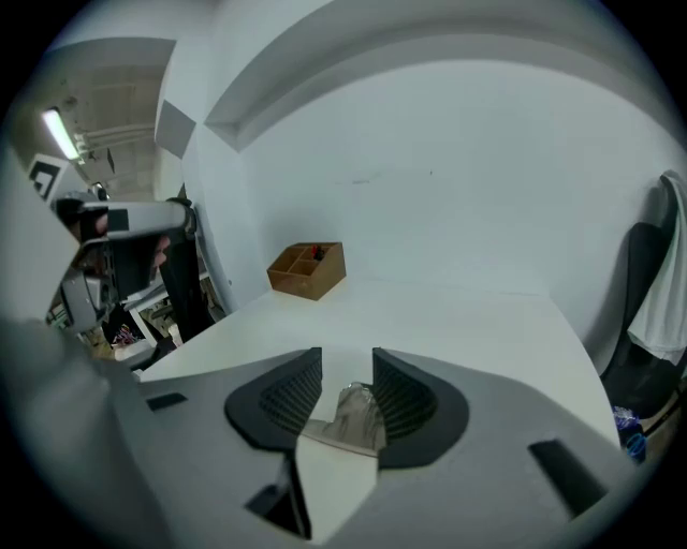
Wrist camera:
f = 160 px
(1) Give the pixel coordinates of the box.
Solution: (307, 267)
(2) Please tell me the depth of the spot at pixel (379, 315) as seen from the camera.
Solution: 35.4 centimetres.
(3) camera to the spot at pixel (371, 154) distance pls
Solution: 36.0 centimetres.
